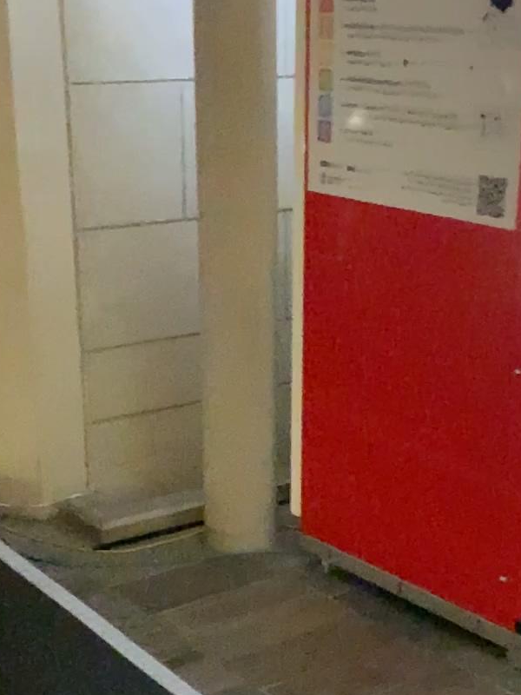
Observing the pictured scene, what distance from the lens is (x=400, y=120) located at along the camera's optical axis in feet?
10.8

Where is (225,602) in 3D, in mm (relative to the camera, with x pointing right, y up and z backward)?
(-96, -675, -3634)

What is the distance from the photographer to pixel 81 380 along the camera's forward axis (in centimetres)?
422

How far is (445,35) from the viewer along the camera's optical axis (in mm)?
3146

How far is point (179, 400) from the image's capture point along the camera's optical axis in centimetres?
448

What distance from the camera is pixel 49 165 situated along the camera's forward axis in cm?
403

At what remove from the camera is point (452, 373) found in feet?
10.8

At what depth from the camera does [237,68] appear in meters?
3.78

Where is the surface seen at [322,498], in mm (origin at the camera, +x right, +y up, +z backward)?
(167, -408, -3731)

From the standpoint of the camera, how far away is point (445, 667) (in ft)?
10.7

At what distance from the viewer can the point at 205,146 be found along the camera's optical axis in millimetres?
3932
